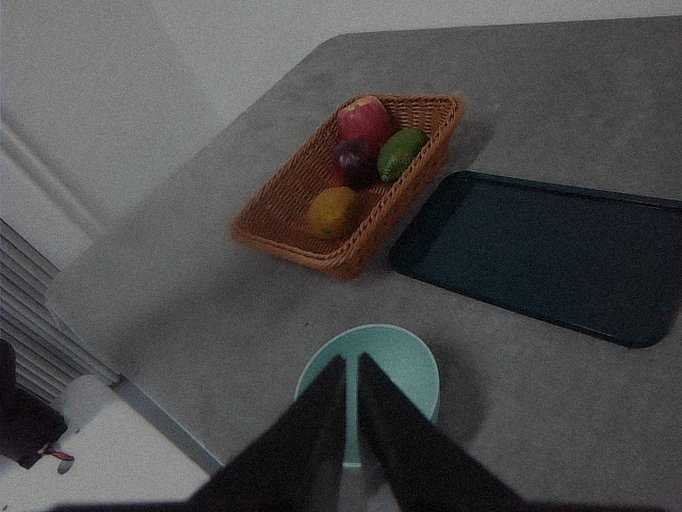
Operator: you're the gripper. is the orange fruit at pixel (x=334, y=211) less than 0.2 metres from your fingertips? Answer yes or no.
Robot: no
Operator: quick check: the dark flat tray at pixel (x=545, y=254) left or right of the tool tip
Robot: right
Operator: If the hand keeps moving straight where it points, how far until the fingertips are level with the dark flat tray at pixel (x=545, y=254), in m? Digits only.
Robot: 0.33
